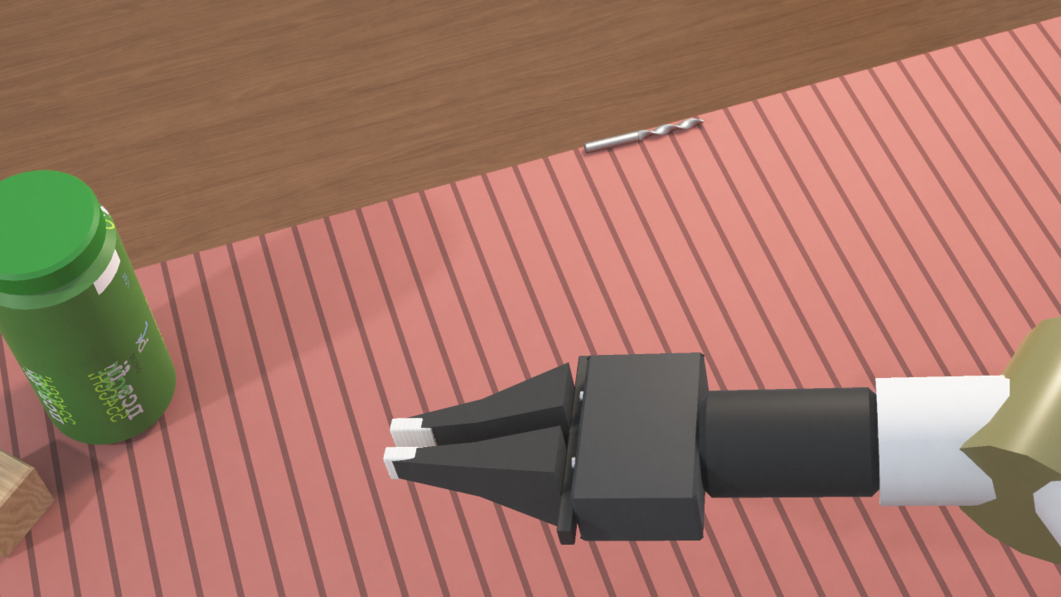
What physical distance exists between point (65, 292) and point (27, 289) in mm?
16

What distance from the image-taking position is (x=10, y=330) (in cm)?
68.2

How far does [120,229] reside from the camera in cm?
183.9

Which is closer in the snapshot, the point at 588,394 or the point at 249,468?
the point at 588,394

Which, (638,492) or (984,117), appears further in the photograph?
(984,117)

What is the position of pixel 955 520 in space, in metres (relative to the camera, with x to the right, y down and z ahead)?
(0.205, 0.107, 0.727)

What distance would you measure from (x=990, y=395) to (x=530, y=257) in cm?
31.5

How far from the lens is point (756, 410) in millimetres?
589

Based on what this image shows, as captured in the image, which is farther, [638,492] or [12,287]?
[12,287]

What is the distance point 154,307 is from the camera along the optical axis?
81.5 cm

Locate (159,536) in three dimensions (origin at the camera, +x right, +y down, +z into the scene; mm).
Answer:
(-181, 116, 736)

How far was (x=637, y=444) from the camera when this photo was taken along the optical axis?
1.957 ft

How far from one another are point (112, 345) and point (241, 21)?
1.406 metres

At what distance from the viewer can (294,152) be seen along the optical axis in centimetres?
190.1

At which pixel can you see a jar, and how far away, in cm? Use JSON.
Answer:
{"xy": [78, 311], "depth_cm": 67.3}

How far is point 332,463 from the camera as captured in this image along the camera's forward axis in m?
0.756

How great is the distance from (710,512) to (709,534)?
0.038 feet

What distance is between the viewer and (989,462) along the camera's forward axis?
0.558m
